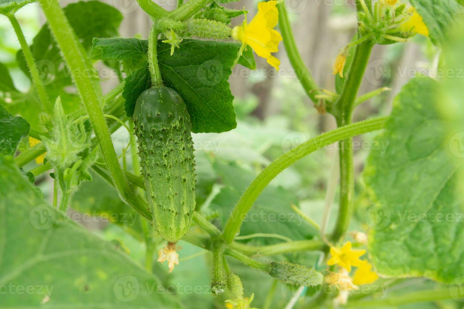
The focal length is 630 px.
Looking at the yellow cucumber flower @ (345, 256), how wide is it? Around 0.024 m across.
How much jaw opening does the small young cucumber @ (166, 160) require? 0.031 m or so.
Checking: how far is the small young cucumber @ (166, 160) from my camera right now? Maybe 0.377 m.
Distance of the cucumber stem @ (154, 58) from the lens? It's about 0.369 m away.
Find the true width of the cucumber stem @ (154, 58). Somewhere near 0.005 m.
